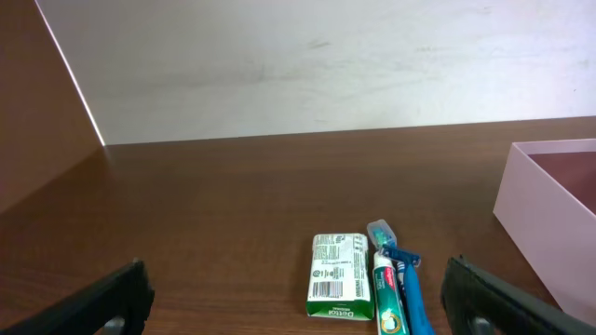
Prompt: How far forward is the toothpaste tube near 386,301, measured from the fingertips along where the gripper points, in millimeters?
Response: 107 mm

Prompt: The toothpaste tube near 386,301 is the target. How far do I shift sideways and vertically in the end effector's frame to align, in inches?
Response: right: 2.9 in, then down: 5.5 in

